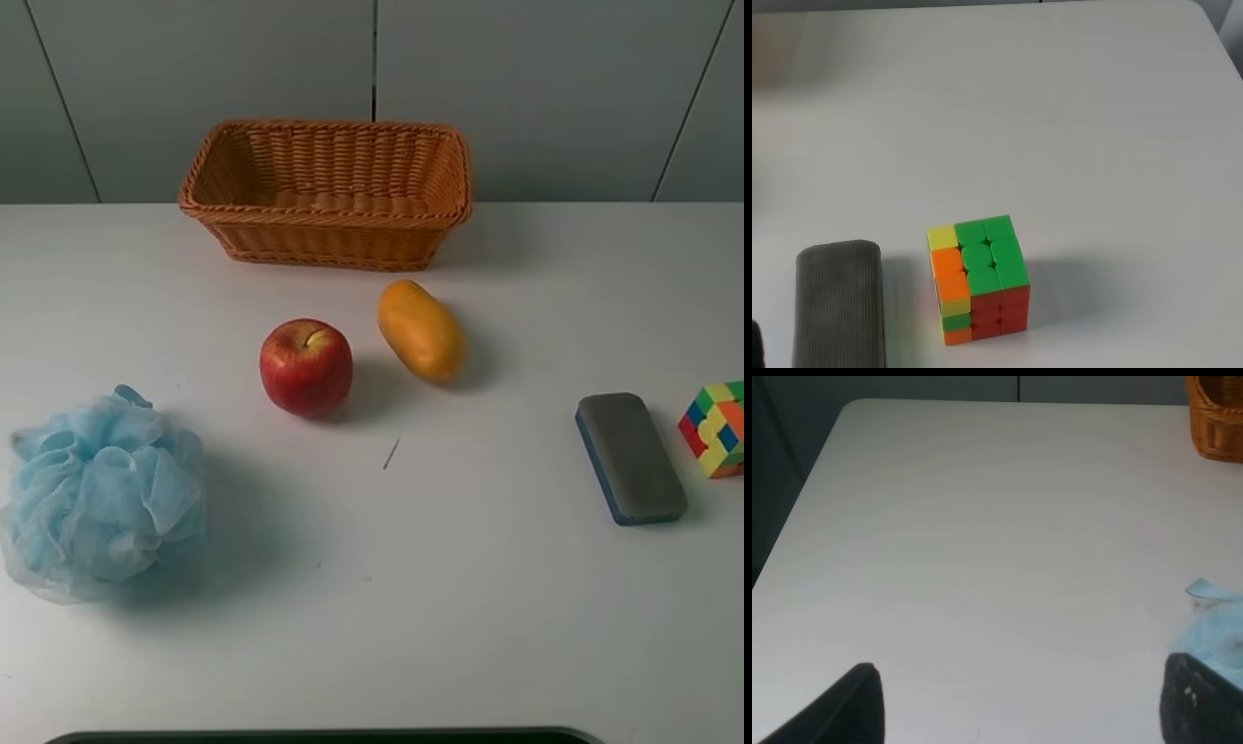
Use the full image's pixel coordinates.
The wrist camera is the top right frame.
Looking at the image, is the block seen at (840, 326) situated on the gripper's left or right?
=> left
What distance along the pointing axis separates the jaws from the block seen at (840, 326) (inches)? Roughly is fine.
=> about 8 in
Does the TCP fall short of the cube seen at (979, 279) after 10 in along its heading? Yes or no?
=> no
